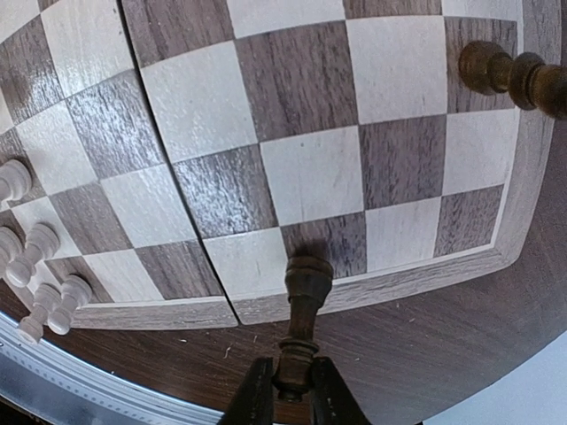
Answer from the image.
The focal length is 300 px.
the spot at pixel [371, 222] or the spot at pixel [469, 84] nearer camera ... The spot at pixel [469, 84].
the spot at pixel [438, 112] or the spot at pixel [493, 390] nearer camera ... The spot at pixel [438, 112].
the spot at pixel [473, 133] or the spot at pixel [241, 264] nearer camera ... The spot at pixel [473, 133].
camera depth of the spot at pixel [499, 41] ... 68mm.
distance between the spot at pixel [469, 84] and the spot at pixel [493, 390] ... 434mm.
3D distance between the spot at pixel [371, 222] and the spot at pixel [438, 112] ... 44mm.
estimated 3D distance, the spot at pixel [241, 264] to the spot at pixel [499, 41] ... 120mm.
